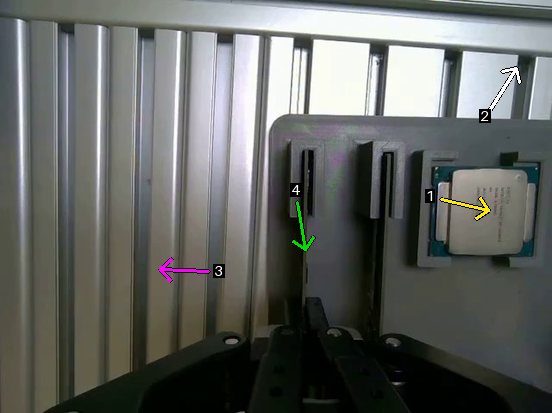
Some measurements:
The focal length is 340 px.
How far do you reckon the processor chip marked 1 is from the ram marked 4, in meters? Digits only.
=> 0.089
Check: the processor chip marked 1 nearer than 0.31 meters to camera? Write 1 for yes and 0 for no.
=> 1
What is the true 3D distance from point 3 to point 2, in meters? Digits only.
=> 0.221
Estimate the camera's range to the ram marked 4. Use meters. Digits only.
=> 0.162
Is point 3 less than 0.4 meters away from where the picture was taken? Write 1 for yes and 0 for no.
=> 1
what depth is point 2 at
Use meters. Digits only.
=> 0.181
